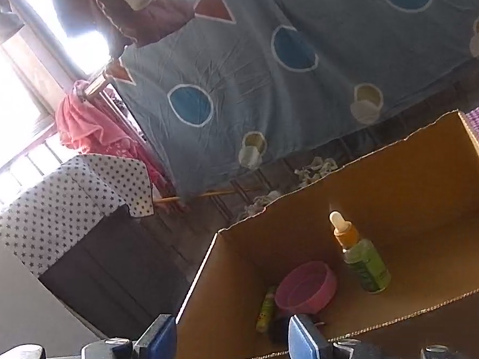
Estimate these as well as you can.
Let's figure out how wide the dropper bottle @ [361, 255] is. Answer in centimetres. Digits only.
3.0

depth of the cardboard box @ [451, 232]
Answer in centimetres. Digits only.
35.2

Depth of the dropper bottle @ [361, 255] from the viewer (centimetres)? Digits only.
34.9

